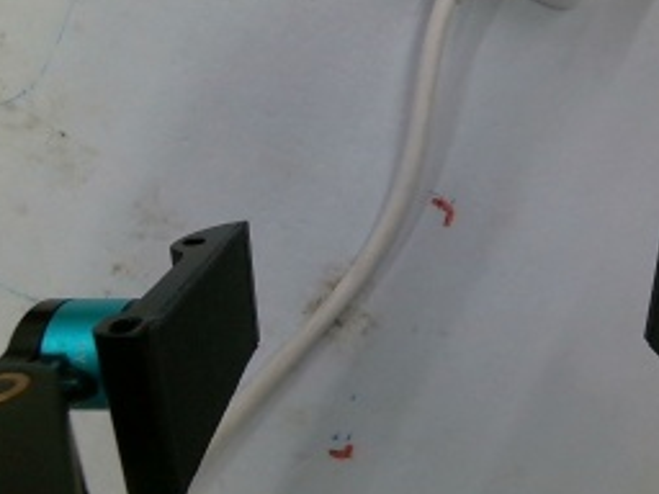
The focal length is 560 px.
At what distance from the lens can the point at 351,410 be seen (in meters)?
0.207

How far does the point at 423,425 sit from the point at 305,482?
49mm

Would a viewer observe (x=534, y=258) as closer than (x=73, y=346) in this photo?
No

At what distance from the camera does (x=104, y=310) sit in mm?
88

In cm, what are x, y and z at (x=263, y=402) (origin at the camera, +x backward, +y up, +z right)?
(-21.1, -5.7, -2.3)

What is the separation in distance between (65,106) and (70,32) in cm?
2.7

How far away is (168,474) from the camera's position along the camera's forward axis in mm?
79

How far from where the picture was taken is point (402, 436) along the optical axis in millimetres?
205

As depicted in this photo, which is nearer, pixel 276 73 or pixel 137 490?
pixel 137 490

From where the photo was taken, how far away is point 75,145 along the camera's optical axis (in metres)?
0.215

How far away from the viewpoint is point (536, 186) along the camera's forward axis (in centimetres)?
19.5

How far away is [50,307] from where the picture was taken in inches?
3.54

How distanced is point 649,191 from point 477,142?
0.215 ft

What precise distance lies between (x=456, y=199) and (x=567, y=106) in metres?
0.052

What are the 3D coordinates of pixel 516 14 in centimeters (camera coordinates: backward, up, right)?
(-19.3, 8.4, 6.7)

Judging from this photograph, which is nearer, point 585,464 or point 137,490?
point 137,490

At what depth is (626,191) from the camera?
19.1cm

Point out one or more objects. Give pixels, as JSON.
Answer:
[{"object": "white cord", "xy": [395, 212]}]
